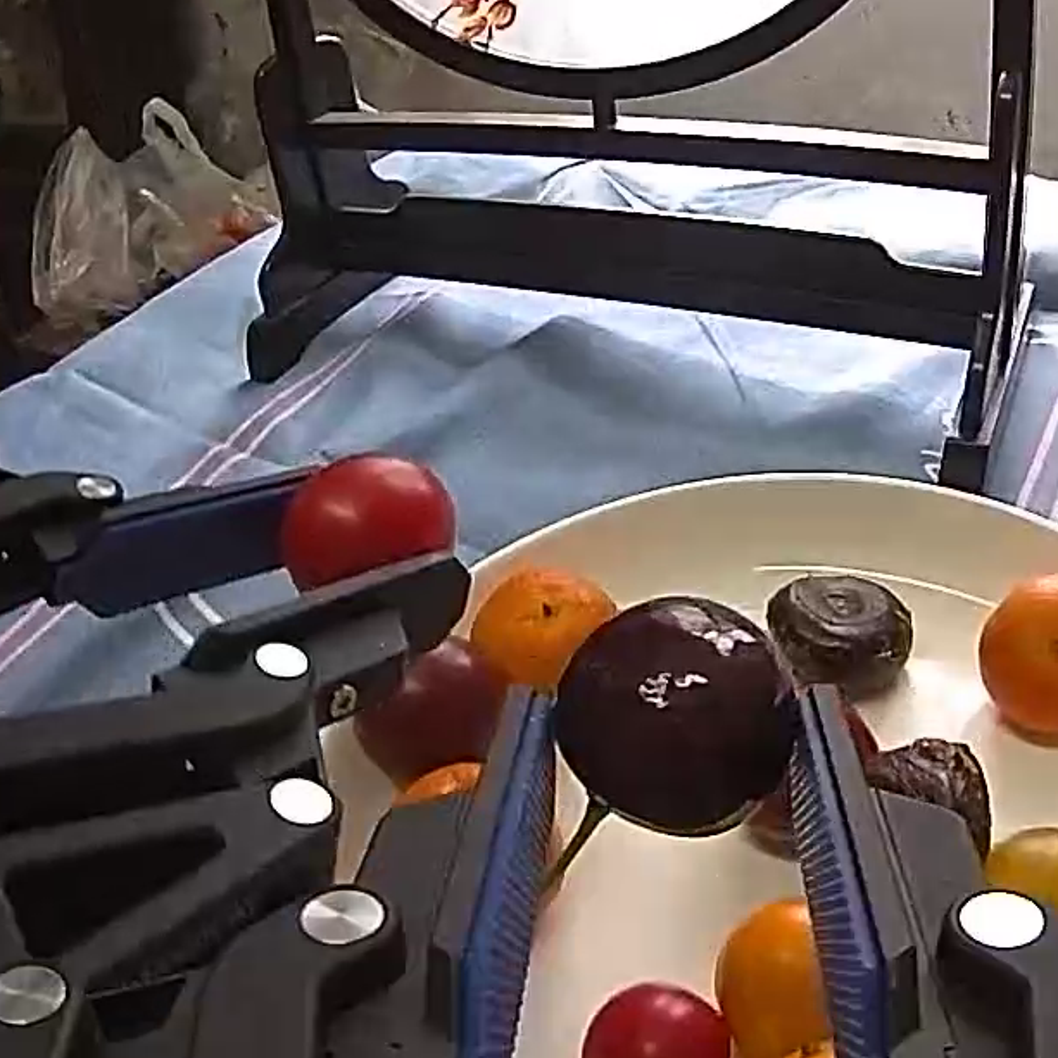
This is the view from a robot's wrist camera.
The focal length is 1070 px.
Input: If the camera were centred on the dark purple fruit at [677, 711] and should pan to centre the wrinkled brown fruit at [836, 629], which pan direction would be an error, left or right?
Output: left
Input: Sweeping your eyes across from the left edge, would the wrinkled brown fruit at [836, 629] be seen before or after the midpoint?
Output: after
